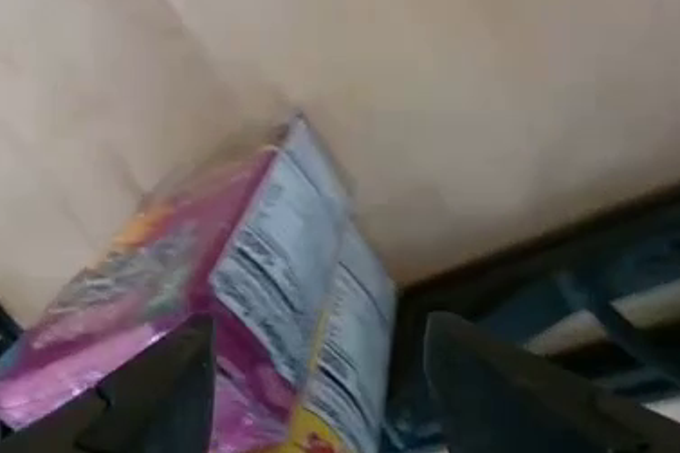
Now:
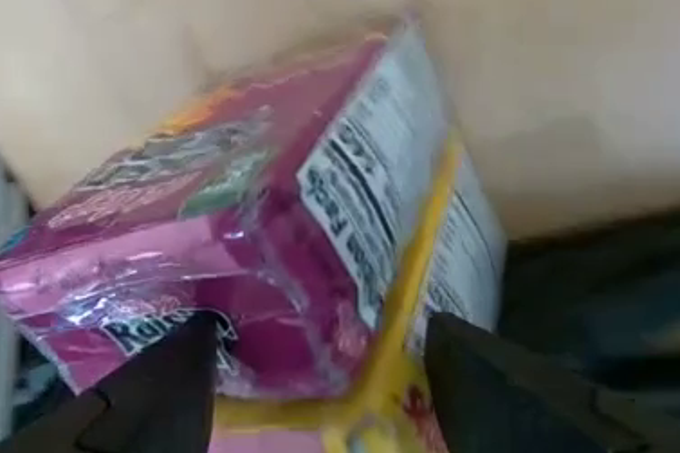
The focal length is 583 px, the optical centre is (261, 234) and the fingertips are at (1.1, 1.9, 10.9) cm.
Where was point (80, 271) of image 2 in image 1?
[63, 382]
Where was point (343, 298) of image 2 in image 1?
[263, 363]
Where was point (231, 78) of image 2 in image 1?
[159, 195]
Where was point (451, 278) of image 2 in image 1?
[341, 339]
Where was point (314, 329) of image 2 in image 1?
[241, 394]
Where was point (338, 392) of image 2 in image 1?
[255, 446]
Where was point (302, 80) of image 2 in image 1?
[215, 195]
